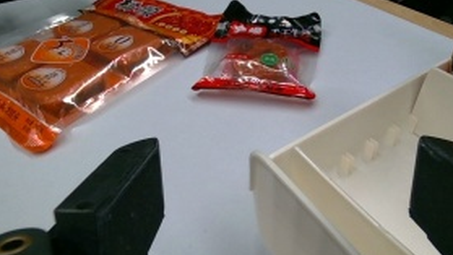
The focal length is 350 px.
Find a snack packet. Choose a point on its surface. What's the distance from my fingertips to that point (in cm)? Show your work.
Where the fingertips would meet: pixel (283, 153), depth: about 11.2 cm
Snack packet: pixel (265, 47), depth: about 34.7 cm
Forward = object depth - fingertip depth = 34.7 - 11.2 = 23.5 cm
Right of the fingertips: about 0.0 cm
Down from the fingertips: about -9.0 cm
Total distance = sqrt(forward^2 + right^2 + down^2) = sqrt(23.5^2 + 0.0^2 + (-9.0)^2) = 25.2 cm
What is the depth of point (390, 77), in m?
0.347
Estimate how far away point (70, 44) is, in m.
0.362
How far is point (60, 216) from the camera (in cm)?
6.3
